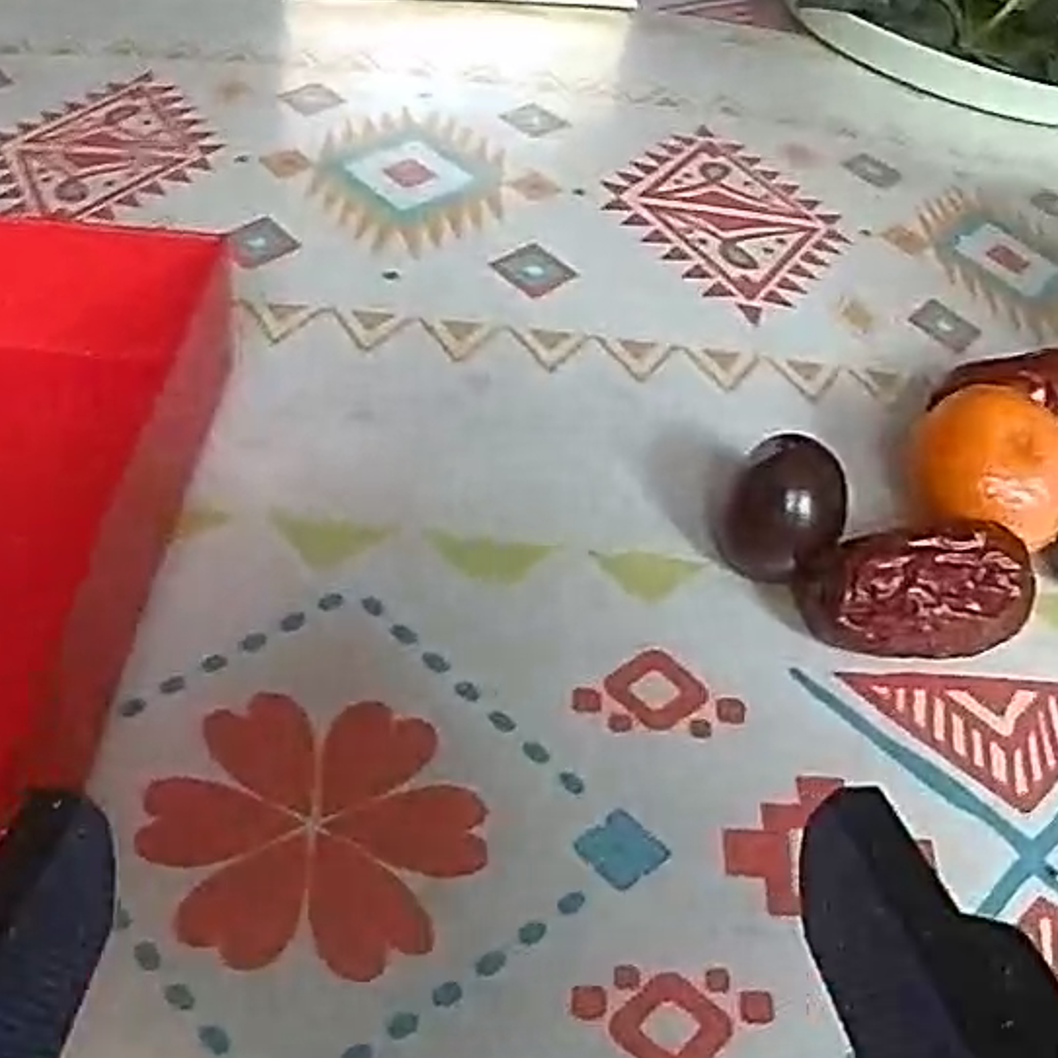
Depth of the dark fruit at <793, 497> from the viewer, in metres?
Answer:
Depth: 0.218 m.
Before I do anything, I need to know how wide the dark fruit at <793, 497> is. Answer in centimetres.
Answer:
I'd say 2.3 cm.
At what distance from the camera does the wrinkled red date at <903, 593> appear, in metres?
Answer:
Somewhere near 0.204 m.
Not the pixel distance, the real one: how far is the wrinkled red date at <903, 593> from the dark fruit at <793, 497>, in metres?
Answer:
It's about 0.028 m.
